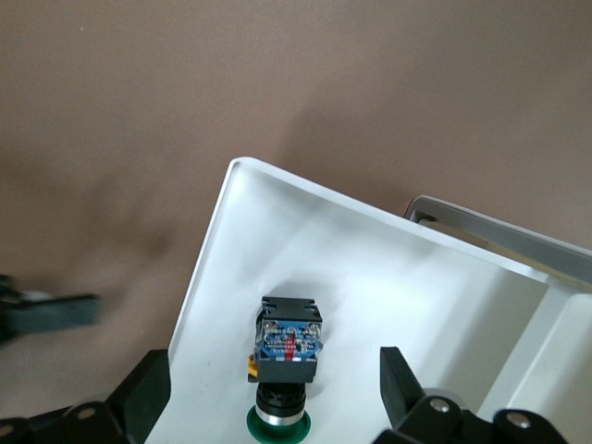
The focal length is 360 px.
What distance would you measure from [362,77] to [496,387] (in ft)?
0.713

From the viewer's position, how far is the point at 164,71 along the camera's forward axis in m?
0.250

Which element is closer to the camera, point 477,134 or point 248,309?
point 248,309

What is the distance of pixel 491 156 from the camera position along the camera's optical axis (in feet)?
0.974

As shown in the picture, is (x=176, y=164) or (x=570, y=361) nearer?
(x=570, y=361)

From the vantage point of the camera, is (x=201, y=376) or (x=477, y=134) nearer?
(x=201, y=376)

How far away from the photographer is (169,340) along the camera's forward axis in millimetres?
303

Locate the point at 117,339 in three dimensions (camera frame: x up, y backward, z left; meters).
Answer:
(-0.097, -0.296, 0.150)

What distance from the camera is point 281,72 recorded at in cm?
26.0

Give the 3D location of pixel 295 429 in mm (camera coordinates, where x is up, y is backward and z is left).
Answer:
(-125, -215, 2)

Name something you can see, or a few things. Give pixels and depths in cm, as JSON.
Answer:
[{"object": "button", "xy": [289, 355], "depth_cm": 19.8}]

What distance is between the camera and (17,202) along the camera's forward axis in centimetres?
25.9

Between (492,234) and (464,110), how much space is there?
0.132m

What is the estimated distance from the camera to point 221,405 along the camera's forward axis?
234mm

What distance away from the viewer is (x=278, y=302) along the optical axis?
0.713 feet

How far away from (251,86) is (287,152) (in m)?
0.054

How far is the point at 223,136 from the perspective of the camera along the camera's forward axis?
266 millimetres

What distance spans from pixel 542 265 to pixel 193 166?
0.227 metres
